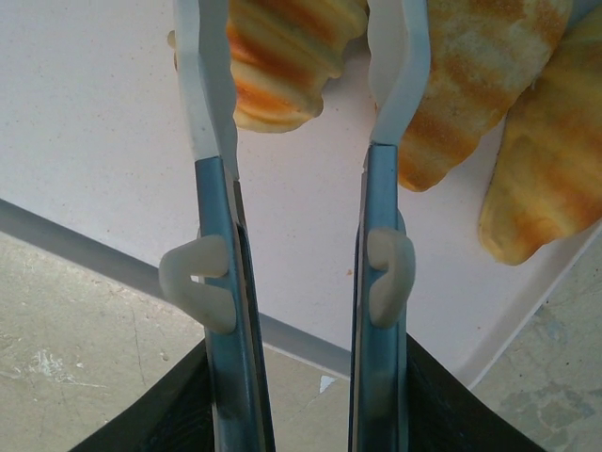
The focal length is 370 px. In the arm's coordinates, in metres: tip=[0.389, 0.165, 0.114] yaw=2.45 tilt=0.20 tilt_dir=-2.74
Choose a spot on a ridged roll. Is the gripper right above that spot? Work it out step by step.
Ridged roll: at (282, 57)
Where the gripper would land: (288, 228)
Error right in the image ~ -0.003 m
Error up in the image ~ 0.077 m
Image right, in the arm's axes = (cos(yaw), sin(yaw)) = (cos(2.45), sin(2.45)) = (-0.770, 0.638)
Image up, in the arm's axes = (-sin(yaw), cos(yaw)) = (-0.638, -0.770)
Move = error right * image right + error up * image up = -0.003 * (-0.770, 0.638) + 0.077 * (-0.638, -0.770) = (-0.047, -0.061) m
Goal = tip + move = (0.389, 0.165) + (-0.047, -0.061) = (0.342, 0.104) m
Distance to move = sqrt((-0.047)**2 + (-0.061)**2) = 0.077 m
Lined up (within 0.02 m)? 0.077 >= 0.02, so no
